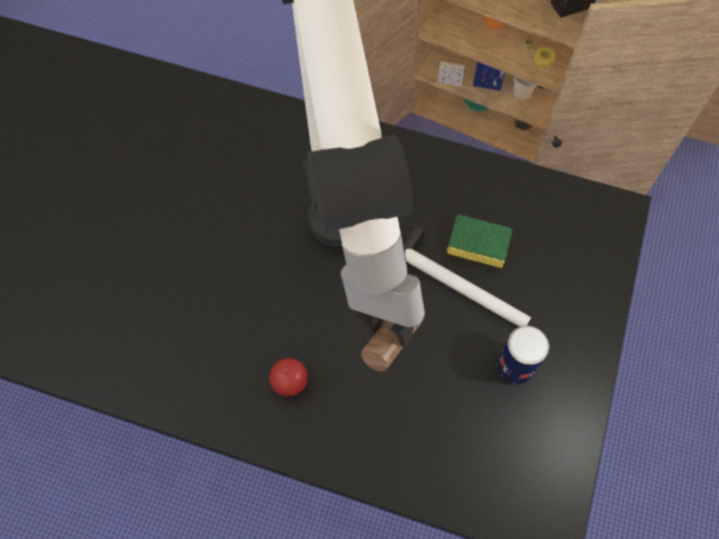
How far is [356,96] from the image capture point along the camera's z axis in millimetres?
753

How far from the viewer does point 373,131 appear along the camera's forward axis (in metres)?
0.75

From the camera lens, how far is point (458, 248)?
1335mm

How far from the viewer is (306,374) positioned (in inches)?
48.45

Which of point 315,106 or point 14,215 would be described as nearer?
point 315,106

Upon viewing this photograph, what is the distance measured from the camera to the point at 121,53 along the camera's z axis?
5.211 ft

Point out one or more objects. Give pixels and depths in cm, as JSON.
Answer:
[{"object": "can", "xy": [522, 354], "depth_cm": 115.2}, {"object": "hammer", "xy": [458, 281], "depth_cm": 131.5}, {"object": "sponge", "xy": [480, 240], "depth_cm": 133.9}]

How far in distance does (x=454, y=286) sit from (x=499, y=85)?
1.27 meters

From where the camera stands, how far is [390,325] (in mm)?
895

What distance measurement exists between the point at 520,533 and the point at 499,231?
21.05 inches

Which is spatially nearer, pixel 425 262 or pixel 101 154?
pixel 425 262

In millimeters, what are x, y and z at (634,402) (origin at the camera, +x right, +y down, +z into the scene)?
(828, 401, 2137)

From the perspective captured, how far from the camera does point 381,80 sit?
2280 mm

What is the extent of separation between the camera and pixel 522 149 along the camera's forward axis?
2.52m

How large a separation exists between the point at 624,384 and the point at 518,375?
110.6 cm

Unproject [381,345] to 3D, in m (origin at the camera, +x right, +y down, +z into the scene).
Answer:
(0.027, 0.092, 0.873)

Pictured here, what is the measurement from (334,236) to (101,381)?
0.48 meters

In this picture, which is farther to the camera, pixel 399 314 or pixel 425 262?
pixel 425 262
